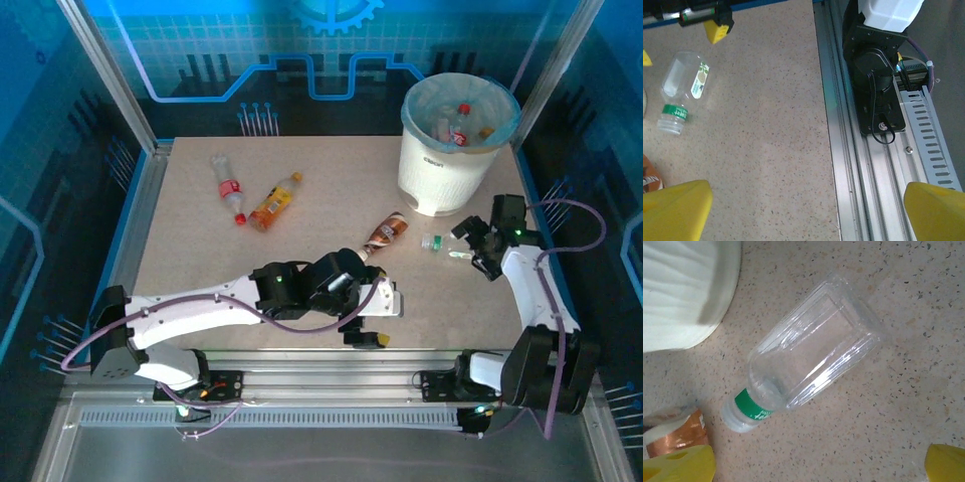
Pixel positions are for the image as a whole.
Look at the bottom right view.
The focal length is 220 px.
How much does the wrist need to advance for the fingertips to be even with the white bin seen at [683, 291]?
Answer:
Around 117 millimetres to go.
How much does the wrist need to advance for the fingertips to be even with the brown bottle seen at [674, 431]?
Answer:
Around 96 millimetres to go.
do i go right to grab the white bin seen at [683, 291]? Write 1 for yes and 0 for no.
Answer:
0
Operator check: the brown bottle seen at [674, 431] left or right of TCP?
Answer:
I'm going with left.
